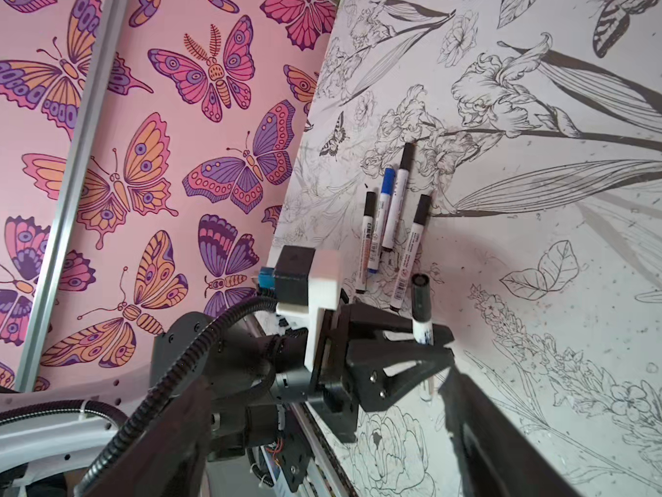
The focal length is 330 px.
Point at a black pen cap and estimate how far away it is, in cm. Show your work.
Pixel: (419, 280)
Endpoints: (420, 273), (422, 322)
Apparent span = √((422 - 420)² + (322 - 273)²) = 49 px
True span ≈ 3.4 cm
Depth = focal length × true span / apparent span = 330 × 3.4 / 49 = 22.9 cm
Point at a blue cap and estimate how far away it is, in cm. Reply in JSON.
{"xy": [390, 171], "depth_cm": 45.5}
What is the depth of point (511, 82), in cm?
34.4
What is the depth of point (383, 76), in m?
0.53
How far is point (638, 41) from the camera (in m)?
0.26
